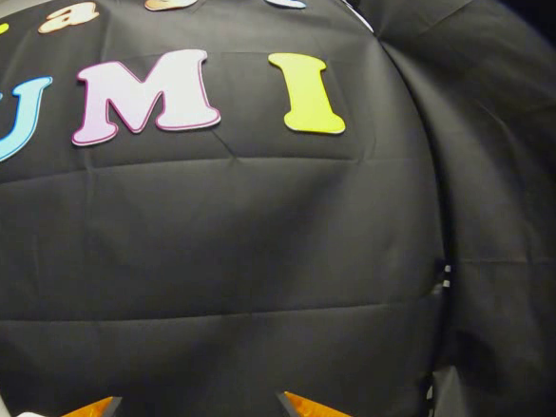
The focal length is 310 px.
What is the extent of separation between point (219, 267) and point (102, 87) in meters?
0.566

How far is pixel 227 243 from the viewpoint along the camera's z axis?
1.962 ft

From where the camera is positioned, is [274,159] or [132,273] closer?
[132,273]

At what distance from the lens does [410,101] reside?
0.820 m

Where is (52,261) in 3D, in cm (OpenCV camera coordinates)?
(-45.8, 11.0, 49.7)

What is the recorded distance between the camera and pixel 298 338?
59.6 centimetres

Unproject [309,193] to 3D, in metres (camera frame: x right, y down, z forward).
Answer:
(0.068, -0.039, 0.661)

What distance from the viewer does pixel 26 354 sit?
425mm

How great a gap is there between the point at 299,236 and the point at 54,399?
2.343ft

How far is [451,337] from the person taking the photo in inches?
26.01

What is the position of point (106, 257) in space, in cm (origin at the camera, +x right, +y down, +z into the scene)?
(-33.6, 10.5, 53.1)

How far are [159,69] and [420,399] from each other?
48.56 inches

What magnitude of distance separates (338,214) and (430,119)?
48.4 cm

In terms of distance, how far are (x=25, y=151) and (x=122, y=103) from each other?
264 millimetres

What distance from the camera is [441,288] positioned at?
71.5 centimetres

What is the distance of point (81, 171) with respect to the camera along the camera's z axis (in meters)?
0.550

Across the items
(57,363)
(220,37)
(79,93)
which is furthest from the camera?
(220,37)

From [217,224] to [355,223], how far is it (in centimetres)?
30.6

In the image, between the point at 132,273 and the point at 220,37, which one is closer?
the point at 132,273

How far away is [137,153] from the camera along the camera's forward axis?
58.8 centimetres

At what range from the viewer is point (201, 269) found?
0.576m

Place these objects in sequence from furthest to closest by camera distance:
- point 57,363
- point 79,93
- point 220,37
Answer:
point 220,37 > point 79,93 > point 57,363

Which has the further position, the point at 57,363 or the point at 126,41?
the point at 126,41
